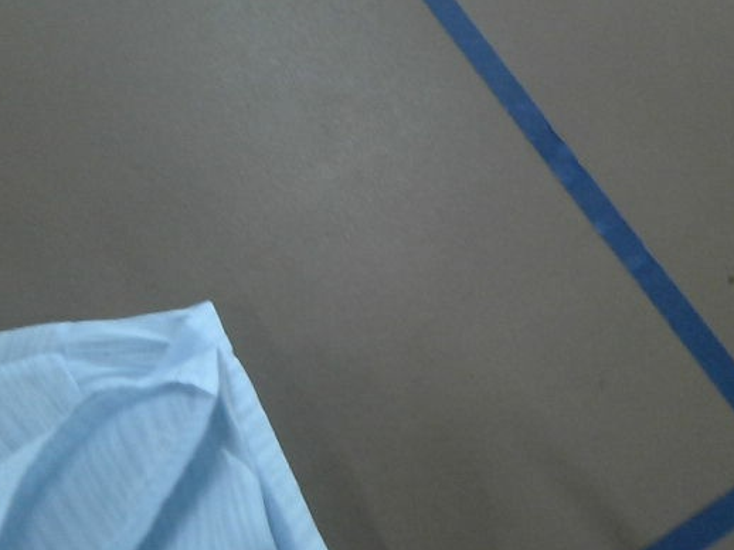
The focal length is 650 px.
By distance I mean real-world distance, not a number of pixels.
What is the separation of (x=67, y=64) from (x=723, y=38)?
0.241 meters

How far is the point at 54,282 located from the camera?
22.7cm

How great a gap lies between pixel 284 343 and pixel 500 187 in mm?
91

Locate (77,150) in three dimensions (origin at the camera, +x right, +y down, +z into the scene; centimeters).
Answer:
(-10.5, -4.5, 23.9)

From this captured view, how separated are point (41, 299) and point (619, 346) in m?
0.195

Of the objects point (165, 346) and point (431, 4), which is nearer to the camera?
point (165, 346)

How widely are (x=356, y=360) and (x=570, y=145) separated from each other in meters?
0.106

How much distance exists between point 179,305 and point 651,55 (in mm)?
189

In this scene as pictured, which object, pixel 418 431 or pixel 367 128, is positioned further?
pixel 367 128

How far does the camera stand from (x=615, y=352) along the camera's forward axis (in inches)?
8.31

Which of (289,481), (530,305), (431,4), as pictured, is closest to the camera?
(289,481)

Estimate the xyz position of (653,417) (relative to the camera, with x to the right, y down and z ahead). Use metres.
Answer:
(0.090, 0.045, 0.205)

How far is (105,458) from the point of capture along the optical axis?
20.8 cm

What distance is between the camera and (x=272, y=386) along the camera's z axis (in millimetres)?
214

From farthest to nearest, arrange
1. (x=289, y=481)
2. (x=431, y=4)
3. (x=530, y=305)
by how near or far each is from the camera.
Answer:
1. (x=431, y=4)
2. (x=530, y=305)
3. (x=289, y=481)

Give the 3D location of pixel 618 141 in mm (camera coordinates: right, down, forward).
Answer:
(87, -47, 229)

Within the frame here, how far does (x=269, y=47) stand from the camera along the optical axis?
246 millimetres

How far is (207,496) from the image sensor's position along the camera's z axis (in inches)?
7.81

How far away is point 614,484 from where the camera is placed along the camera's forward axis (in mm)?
201

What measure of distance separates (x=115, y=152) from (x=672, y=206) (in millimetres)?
196

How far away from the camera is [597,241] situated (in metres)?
0.221

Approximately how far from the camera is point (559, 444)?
0.205 metres

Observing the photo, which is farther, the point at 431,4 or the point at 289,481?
the point at 431,4
